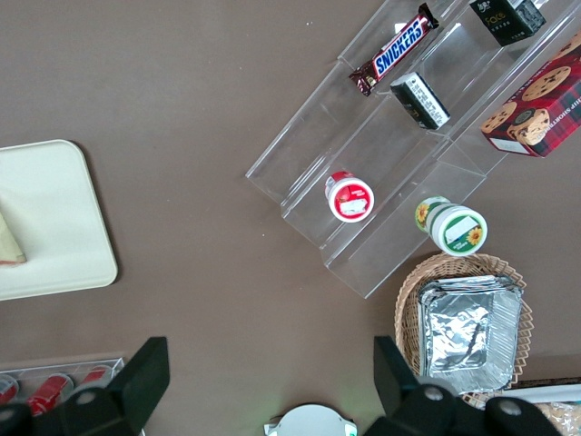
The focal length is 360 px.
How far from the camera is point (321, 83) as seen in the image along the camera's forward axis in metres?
0.54

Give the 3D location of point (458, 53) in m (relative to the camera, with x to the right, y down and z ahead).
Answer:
(0.241, -0.241, 0.538)

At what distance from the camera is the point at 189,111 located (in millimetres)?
552

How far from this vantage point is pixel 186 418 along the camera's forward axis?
723 millimetres

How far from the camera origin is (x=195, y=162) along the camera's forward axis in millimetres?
575

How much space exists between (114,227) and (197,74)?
11.24 inches

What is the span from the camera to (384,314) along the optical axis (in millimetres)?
669

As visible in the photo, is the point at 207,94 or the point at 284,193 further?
the point at 284,193

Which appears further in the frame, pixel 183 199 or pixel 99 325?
pixel 99 325

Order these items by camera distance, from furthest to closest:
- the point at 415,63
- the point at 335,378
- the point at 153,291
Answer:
the point at 335,378
the point at 153,291
the point at 415,63

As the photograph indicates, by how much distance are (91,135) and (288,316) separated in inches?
17.43

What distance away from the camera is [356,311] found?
664 mm

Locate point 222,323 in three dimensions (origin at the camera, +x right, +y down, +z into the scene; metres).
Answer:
(-0.134, 0.199, 0.661)

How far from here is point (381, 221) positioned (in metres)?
0.58

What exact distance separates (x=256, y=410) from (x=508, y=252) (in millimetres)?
562

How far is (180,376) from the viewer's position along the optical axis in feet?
2.30

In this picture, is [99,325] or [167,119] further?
[99,325]

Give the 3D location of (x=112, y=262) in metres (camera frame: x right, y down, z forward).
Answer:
(-0.313, 0.080, 0.615)

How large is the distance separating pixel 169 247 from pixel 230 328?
187mm

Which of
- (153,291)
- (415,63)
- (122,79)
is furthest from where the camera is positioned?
(153,291)

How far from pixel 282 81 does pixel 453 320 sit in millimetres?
471

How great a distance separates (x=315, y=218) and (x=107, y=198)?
1.115 ft

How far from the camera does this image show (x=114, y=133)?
557 millimetres
